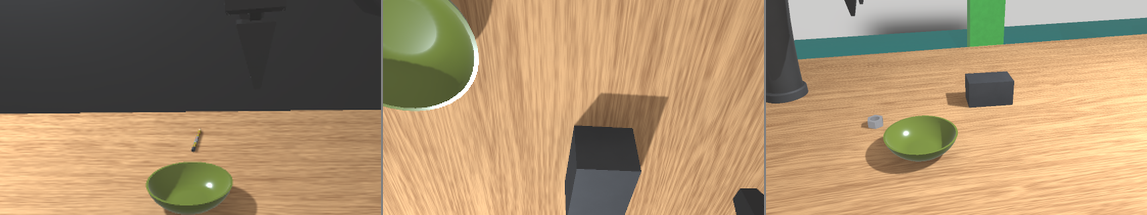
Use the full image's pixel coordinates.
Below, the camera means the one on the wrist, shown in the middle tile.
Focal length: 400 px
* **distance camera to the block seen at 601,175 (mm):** 344
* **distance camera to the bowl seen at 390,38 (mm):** 297
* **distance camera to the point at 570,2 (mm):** 290
